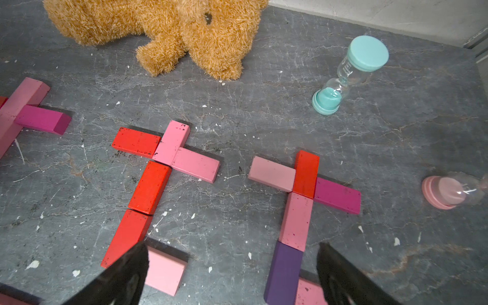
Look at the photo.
### To pick up the pink foot block at (275, 175), how wide is it across? Roughly is fine.
0.03m

### Longest visible extent of the pink foot block at (275, 175)? Roughly is fine.
0.06m

### Need depth of the pink foot block at (275, 175) from the camera. Roughly is fine.
0.23m

### Length of the pink stem block at (192, 163) (longest side)? Roughly is fine.
0.06m

### The teddy bear and the purple block at (282, 285): which one is nearer to the camera?
The purple block

### Give me the range from the camera to the pink stem block at (192, 163). Roughly is fine.
0.23m

### Could you tell me how far apart the purple block at (282, 285) and the pink foot block at (275, 175) really are? Roughly is fine.
0.12m

